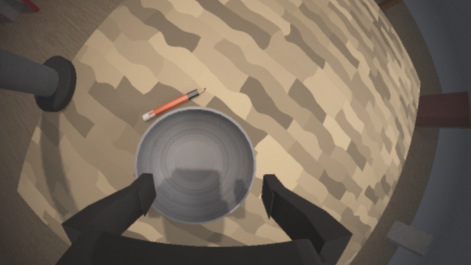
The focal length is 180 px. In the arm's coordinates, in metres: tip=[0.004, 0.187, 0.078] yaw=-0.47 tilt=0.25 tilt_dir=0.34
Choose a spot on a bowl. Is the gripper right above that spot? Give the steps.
Bowl: at (196, 164)
Going straight down, the gripper lands at: (198, 158)
Gap right in the image ≈ -0.002 m
Gap up in the image ≈ -0.009 m
Image right, in the arm's axes = (cos(yaw), sin(yaw)) = (cos(-0.47), sin(-0.47)) = (0.892, -0.453)
Image up, in the arm's axes = (-sin(yaw), cos(yaw)) = (0.453, 0.892)
Move = gap right × image right + gap up × image up = -0.002 × (0.892, -0.453) + (-0.009) × (0.453, 0.892) = (-0.006, -0.007) m
New position = tip + move = (0.004, 0.187) + (-0.006, -0.007) = (-0.002, 0.180) m
Length of the move = √((-0.006)² + (-0.007)²) = 0.009 m
Lined up (within 0.02 m)? 0.009 < 0.02, so yes
